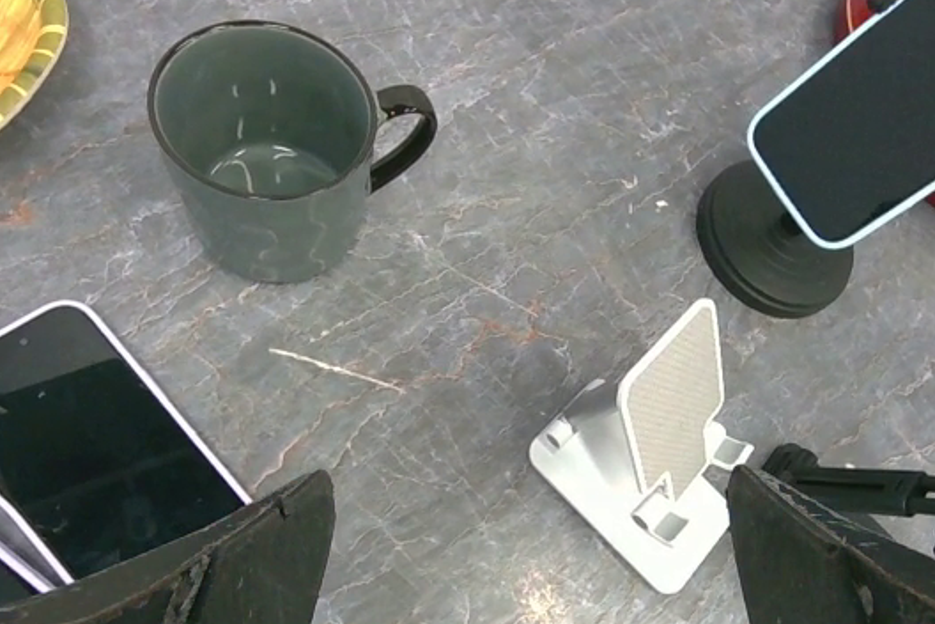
> When packing items in order from the camera's right side to its left side, would the gripper be packed before the dark green mug?
yes
> Which way does the yellow woven dish near (15,9) travel if it's shoved outward, away from the photo's middle, left or right?
left
> Suppose the dark green mug is slid to the right in the camera's view while the gripper stays still. Relative to the gripper, is the dark green mug moving away from it or toward it?
toward it
